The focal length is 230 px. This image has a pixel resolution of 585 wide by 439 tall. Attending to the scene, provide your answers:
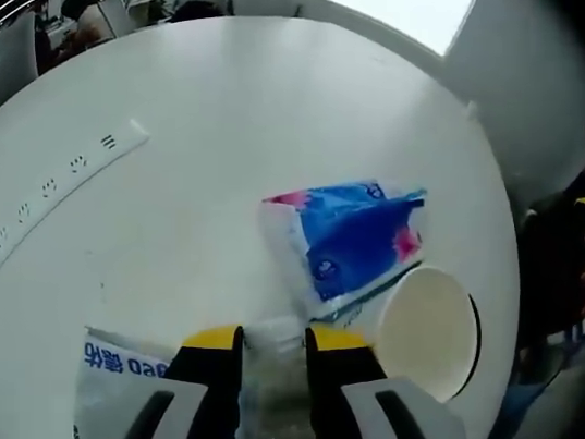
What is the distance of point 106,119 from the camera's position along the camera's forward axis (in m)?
0.200

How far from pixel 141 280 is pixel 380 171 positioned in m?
0.255

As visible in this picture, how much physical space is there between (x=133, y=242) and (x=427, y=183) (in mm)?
326

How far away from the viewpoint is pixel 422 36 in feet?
3.716

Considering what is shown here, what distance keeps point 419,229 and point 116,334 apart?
0.925ft

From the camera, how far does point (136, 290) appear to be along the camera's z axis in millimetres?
130

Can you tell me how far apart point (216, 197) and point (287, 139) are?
102 millimetres

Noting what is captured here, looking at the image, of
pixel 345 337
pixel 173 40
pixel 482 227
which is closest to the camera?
pixel 345 337

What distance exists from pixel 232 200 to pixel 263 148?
2.72 inches

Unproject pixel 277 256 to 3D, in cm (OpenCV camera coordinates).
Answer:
(-1.1, 2.7, 16.7)

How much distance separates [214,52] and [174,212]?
35.1 centimetres

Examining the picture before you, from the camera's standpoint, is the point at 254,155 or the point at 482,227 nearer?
the point at 254,155

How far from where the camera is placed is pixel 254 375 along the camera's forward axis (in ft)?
0.394

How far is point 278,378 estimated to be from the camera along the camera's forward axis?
0.399 feet

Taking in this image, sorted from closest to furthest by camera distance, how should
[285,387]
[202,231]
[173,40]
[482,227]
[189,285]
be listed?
[285,387], [189,285], [202,231], [482,227], [173,40]

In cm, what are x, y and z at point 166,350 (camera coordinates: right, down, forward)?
(-8.1, 8.5, 11.6)

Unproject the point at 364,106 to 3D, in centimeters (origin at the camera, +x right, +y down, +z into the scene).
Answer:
(11.5, -17.9, 32.4)

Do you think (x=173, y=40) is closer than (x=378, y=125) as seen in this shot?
No

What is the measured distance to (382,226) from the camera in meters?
0.173

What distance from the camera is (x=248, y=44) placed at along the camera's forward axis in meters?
0.381

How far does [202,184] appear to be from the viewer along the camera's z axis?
0.604ft

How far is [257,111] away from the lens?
0.821 ft

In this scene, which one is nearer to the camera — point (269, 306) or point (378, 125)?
point (269, 306)
